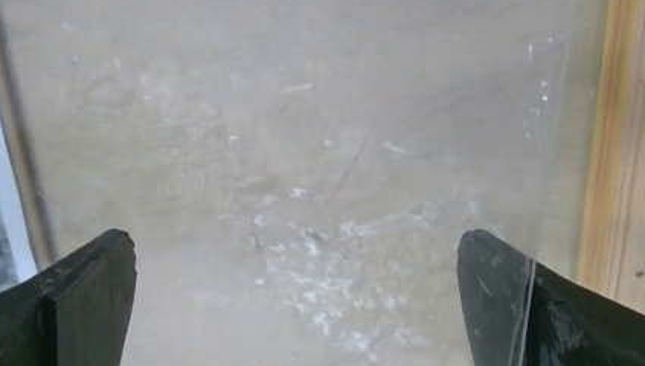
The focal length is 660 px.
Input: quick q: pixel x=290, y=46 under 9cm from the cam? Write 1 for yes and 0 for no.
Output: 0
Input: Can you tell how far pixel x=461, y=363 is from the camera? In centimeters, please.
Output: I'd estimate 22.7cm.
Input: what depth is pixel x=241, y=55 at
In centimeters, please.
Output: 22.3cm or so.
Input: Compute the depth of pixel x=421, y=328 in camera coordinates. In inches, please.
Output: It's 9.0in away.
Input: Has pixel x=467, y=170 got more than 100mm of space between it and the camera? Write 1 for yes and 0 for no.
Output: 1
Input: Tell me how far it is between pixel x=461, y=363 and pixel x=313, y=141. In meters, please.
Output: ~0.091m
